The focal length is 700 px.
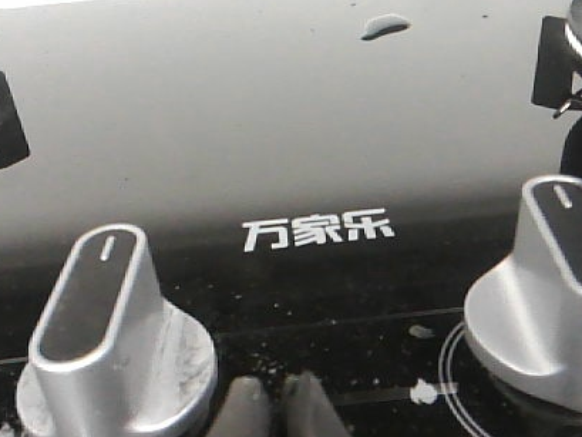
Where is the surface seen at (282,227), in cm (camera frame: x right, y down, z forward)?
(-0.3, 0.3, 23.1)

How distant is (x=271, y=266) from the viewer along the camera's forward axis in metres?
0.213

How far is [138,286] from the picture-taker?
0.497ft

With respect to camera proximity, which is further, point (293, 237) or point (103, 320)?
point (293, 237)

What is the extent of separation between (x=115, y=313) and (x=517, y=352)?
87mm

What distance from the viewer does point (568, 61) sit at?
1.038ft

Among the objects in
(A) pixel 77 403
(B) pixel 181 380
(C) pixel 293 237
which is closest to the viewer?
(A) pixel 77 403

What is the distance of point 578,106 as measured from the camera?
280 millimetres

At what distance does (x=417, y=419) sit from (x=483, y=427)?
1.4 centimetres

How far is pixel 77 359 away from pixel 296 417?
5.7 cm

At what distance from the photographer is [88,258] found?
154mm

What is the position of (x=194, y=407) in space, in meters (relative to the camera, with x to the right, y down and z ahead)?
(-0.021, 0.041, 0.152)

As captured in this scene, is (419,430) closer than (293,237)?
Yes

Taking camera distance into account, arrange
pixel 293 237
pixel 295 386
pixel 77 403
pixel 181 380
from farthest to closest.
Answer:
1. pixel 293 237
2. pixel 181 380
3. pixel 77 403
4. pixel 295 386

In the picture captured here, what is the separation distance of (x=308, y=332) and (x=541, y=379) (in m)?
0.062

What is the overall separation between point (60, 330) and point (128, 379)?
0.055ft

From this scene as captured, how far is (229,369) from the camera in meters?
0.178

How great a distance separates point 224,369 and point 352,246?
0.062m

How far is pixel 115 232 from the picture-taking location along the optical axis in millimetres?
160

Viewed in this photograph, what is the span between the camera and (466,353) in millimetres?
178

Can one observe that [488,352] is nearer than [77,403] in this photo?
No

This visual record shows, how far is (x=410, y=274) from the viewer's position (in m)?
0.207

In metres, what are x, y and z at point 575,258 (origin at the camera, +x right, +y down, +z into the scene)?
(0.058, 0.008, 0.146)
